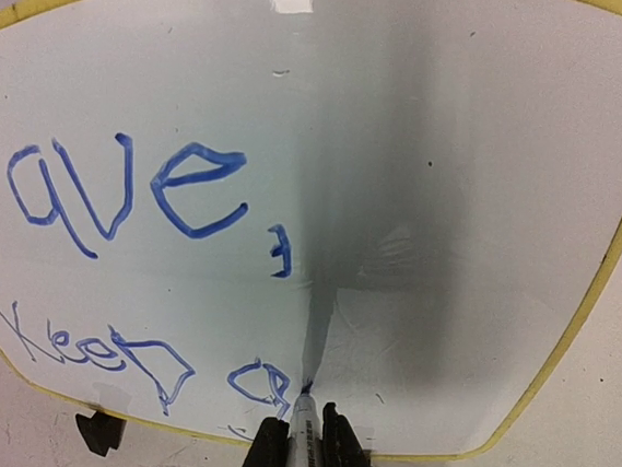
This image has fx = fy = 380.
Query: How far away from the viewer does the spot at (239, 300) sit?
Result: 12 cm
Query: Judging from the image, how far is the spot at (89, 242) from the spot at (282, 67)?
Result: 9 cm
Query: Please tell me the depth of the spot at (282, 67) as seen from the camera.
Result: 8 cm
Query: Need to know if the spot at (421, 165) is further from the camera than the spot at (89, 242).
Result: nope
